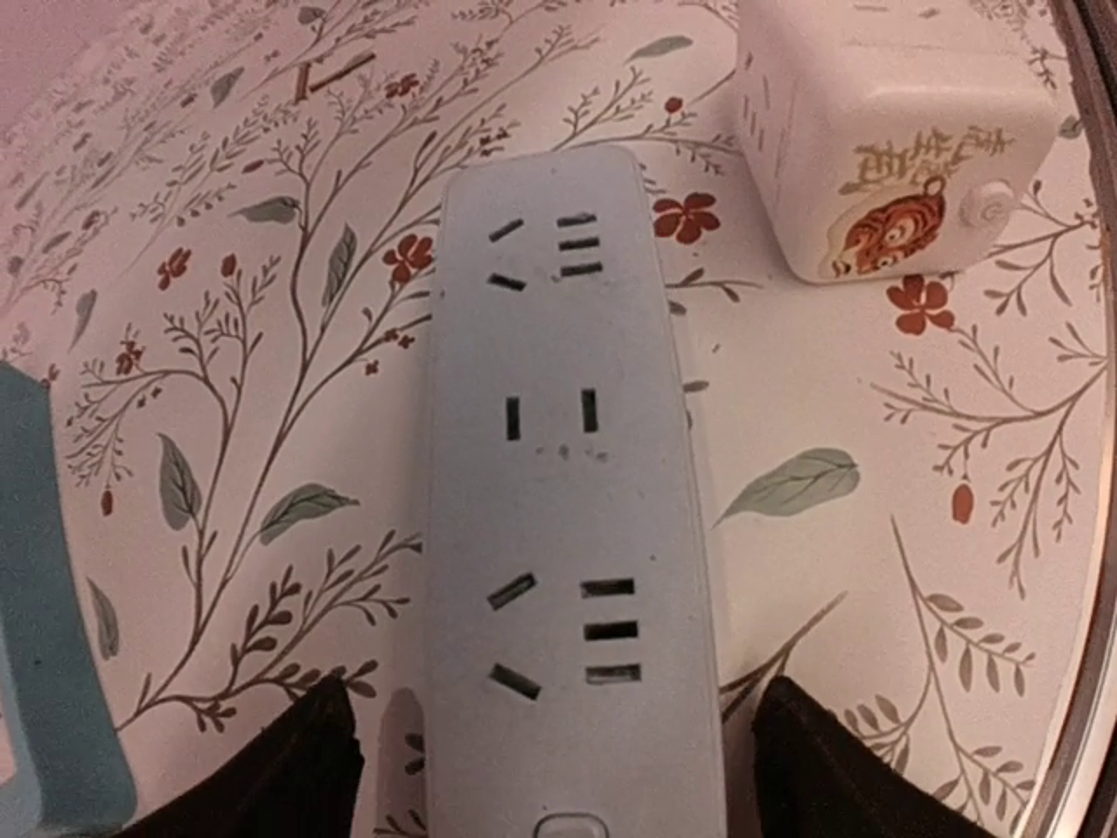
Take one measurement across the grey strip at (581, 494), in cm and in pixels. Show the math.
True size ≈ 4.2 cm
Opposite edges: (428, 500), (697, 490)
Apparent size = √((697 − 428)² + (500 − 490)²) = 269 px
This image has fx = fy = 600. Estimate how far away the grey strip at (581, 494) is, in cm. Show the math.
Distance from the camera = focal length × true size / apparent size = 600 × 4.2 / 269 = 9.4 cm
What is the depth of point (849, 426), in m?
0.115
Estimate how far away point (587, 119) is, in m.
0.166
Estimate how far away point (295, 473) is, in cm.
13.2
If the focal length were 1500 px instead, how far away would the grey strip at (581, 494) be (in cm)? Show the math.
Distance from the camera = focal length × true size / apparent size = 1500 × 4.2 / 269 = 23.4 cm
